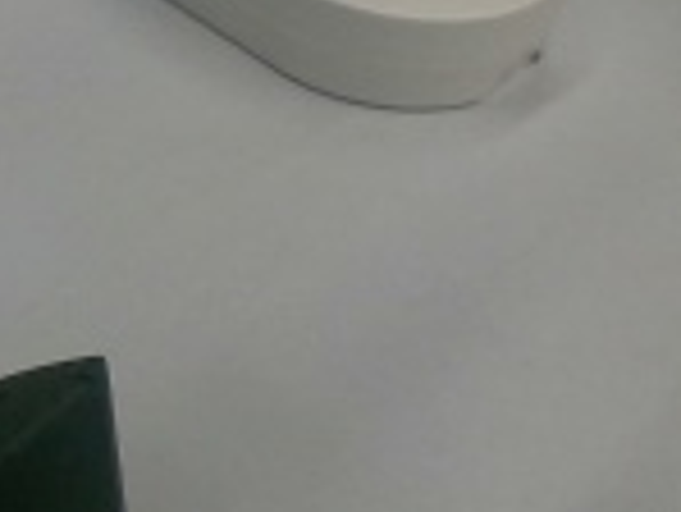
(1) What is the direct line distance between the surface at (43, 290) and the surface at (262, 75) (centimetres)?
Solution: 9.0 cm
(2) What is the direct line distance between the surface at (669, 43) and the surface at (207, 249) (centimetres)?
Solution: 17.0 cm
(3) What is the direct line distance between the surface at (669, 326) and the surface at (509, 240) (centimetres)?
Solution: 4.6 cm
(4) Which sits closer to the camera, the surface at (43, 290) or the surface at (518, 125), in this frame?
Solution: the surface at (43, 290)
